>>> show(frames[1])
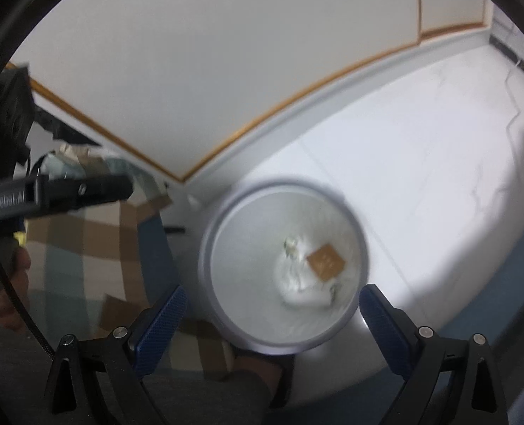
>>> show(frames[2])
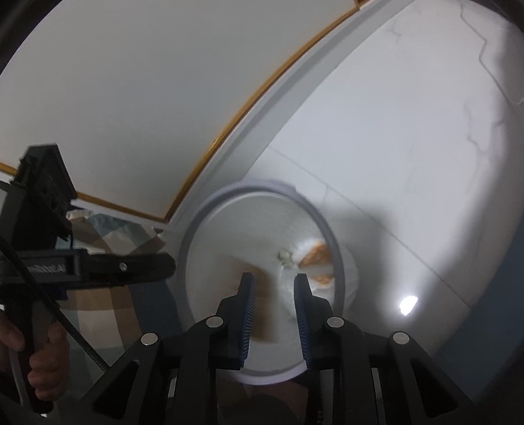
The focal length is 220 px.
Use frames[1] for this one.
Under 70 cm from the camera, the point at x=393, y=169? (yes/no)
Yes
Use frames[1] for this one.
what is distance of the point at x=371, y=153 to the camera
43.3 cm
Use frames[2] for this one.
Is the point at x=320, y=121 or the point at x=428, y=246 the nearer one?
The point at x=428, y=246
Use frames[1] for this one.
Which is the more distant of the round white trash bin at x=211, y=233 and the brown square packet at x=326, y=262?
The brown square packet
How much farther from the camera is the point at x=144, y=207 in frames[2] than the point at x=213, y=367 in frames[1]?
12.9 cm
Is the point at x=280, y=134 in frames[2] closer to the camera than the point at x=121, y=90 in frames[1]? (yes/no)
No
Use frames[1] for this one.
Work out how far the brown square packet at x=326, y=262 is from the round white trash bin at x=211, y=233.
22.1 cm
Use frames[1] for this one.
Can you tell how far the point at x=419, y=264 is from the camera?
32.5 cm
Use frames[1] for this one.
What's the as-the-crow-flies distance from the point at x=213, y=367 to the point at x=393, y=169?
51.6 cm
